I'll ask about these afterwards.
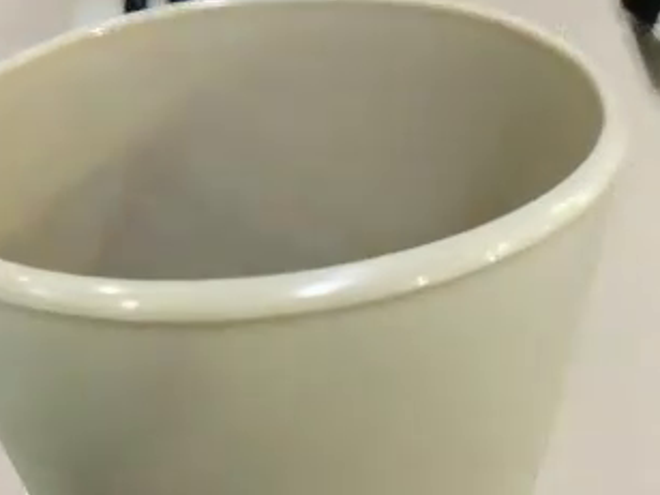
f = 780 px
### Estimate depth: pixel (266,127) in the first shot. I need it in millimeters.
121

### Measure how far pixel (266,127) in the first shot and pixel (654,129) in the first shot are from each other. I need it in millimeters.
525

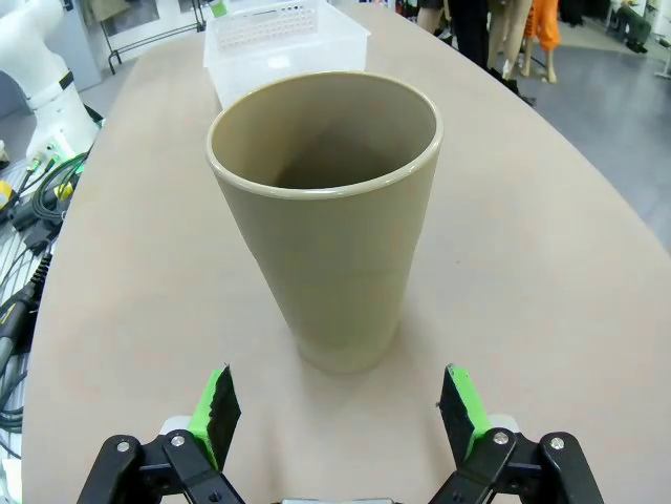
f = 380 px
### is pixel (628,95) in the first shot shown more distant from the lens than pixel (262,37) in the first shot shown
Yes.

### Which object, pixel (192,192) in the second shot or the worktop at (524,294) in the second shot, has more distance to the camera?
pixel (192,192) in the second shot

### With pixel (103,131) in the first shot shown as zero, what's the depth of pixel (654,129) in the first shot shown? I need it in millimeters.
458

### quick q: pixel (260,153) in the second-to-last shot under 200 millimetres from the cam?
Yes.

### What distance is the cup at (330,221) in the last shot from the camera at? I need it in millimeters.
118

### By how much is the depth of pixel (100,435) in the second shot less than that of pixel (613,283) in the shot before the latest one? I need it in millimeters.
278

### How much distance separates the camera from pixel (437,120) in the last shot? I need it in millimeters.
128

